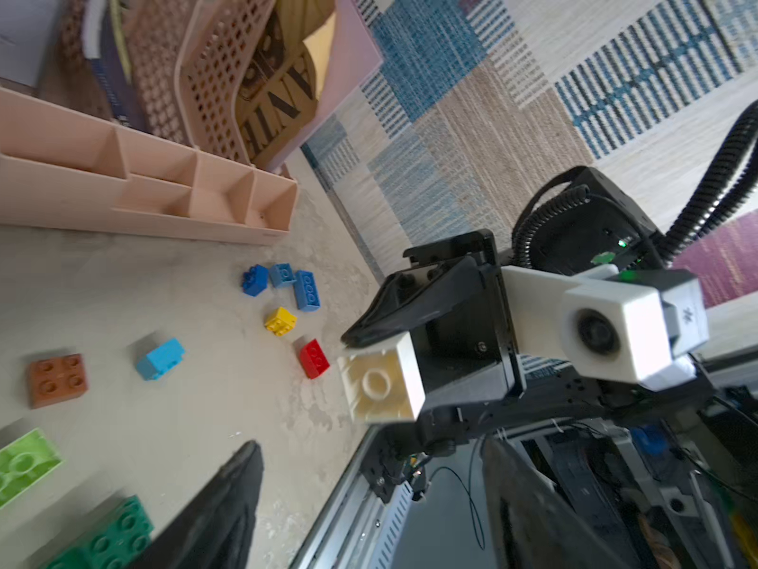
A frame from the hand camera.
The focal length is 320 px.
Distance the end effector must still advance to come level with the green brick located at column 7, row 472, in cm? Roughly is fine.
7
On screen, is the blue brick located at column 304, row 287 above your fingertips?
yes
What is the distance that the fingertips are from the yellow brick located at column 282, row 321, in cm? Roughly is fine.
38
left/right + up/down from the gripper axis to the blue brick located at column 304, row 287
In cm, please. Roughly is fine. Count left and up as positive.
(12, -17)
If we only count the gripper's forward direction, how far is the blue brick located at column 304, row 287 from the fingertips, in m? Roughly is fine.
0.40
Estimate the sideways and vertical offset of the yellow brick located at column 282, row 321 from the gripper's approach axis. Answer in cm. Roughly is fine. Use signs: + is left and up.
(14, -17)
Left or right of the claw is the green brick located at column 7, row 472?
left
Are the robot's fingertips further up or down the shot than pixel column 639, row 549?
up
